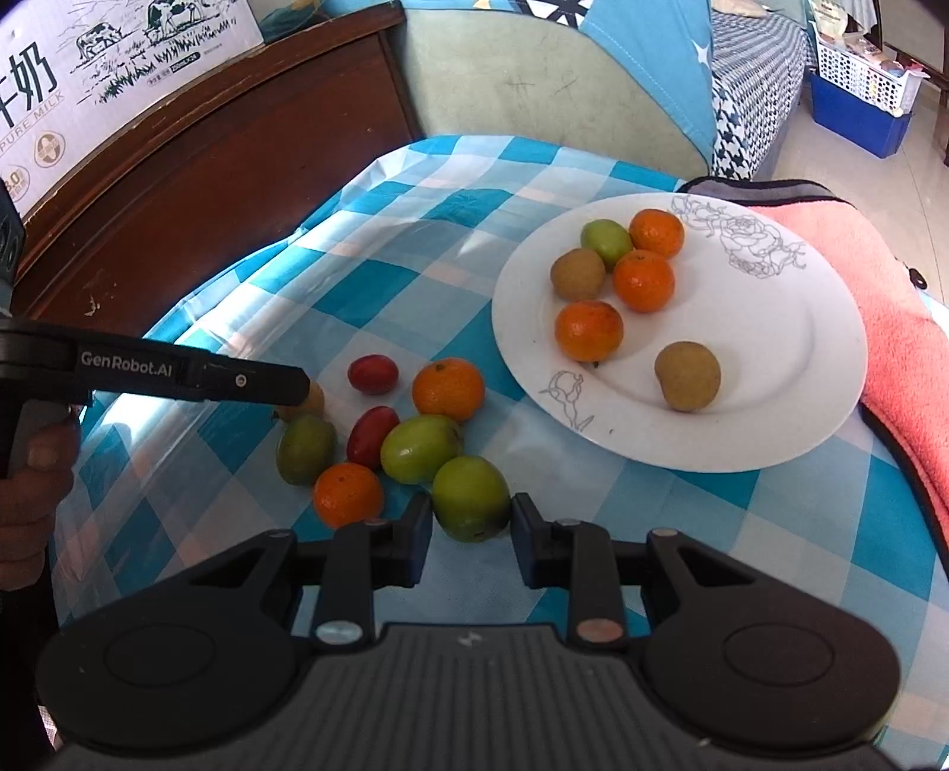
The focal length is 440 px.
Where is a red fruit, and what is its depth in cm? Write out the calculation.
Location: (373, 373)
Endpoints: (373, 354), (373, 395)
Span in the image = 395 - 354 = 41 px
Actual span ~ 2.1 cm
Distance = focal length * actual span / span in the image = 440 * 2.1 / 41 = 22.5 cm
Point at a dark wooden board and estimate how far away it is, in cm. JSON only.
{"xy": [207, 177], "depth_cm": 28.8}
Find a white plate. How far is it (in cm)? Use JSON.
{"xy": [771, 355], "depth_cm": 17.7}
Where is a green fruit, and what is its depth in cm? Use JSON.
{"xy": [471, 495], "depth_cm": 13.6}
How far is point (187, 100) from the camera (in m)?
0.227
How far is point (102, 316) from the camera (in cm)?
26.3
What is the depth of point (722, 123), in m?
0.310
